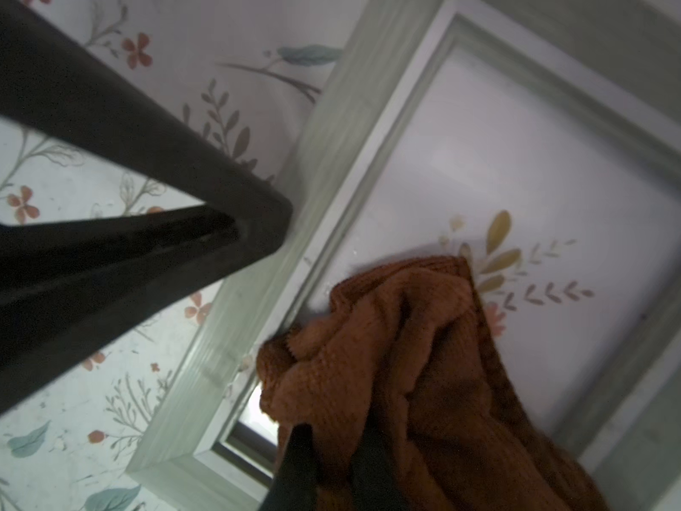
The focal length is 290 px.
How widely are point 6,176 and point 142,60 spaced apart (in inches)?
2.91

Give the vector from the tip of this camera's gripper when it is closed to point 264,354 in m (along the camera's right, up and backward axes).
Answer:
(-0.024, 0.017, -0.002)

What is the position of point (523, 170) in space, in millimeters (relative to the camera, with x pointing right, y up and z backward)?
(61, 27, -97)

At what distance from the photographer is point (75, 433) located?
0.126m

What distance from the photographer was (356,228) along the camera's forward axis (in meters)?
0.106

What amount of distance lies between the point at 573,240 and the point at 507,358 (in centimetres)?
4.4

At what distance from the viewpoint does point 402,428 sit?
0.086 meters

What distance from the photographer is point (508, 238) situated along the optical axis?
0.100 m

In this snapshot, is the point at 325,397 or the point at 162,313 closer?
the point at 325,397

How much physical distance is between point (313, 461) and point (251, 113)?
10.2cm

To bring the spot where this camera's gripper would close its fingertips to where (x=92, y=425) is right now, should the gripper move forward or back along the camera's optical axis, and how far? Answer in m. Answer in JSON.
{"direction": "forward", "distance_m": 0.028}

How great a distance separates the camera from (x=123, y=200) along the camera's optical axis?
11.0 cm

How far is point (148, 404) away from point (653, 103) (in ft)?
0.687

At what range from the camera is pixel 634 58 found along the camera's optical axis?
3.47 inches

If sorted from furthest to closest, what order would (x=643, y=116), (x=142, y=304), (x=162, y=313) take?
(x=162, y=313) → (x=643, y=116) → (x=142, y=304)

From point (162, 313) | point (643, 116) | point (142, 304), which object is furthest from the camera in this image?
point (162, 313)

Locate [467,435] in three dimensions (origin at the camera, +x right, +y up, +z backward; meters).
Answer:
(0.040, -0.053, -0.092)

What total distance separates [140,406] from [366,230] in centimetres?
11.9

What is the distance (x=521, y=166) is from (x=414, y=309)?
2.27 inches

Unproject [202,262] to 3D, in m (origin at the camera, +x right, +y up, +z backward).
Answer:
(-0.032, -0.001, -0.065)

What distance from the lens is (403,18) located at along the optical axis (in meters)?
0.087

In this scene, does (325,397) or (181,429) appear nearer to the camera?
(325,397)

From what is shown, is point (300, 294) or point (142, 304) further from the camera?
point (300, 294)

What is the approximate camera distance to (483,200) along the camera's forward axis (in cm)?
9.9

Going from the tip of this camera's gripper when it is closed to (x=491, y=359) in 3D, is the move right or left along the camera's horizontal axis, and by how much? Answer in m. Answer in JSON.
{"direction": "right", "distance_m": 0.054}

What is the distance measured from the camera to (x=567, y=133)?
0.308 ft

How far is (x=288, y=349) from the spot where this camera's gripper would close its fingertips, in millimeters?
25
